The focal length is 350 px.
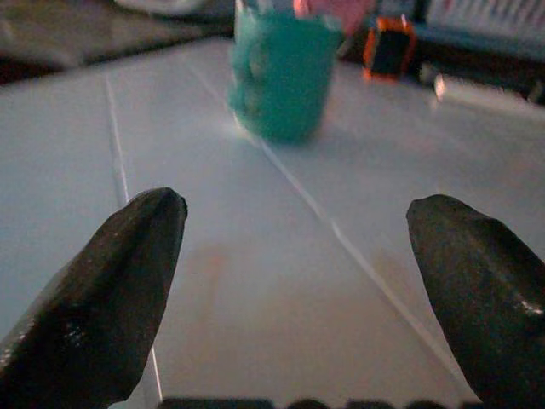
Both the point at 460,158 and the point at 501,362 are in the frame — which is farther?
the point at 460,158

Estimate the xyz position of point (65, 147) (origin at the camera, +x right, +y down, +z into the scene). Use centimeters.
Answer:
(-13.8, -3.4, 22.9)

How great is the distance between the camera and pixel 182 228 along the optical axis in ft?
0.324

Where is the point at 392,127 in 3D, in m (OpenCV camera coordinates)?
(0.126, -0.075, 0.356)

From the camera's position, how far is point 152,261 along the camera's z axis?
2.91 inches

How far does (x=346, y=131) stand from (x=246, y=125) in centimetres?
10.2

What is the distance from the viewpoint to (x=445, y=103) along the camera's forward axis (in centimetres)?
47.5

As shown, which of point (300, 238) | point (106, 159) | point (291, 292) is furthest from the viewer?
point (106, 159)

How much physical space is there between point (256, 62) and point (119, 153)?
113 mm

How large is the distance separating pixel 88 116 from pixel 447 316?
0.956 ft

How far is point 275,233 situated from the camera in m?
0.178

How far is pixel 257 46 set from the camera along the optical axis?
9.24 inches

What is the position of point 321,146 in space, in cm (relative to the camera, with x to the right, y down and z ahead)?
(4.2, -4.4, 28.6)

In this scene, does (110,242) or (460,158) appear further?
(460,158)

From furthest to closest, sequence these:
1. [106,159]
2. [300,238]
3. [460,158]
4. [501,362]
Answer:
[460,158], [106,159], [300,238], [501,362]

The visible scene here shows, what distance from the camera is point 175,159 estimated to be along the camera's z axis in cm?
23.3

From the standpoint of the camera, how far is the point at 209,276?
0.477 feet

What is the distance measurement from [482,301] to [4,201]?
206 mm

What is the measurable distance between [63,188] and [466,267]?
19.5 cm

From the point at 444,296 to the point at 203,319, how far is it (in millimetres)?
82

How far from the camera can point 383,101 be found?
0.439 m

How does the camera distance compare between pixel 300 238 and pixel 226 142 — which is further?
pixel 226 142

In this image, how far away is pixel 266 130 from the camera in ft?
0.885
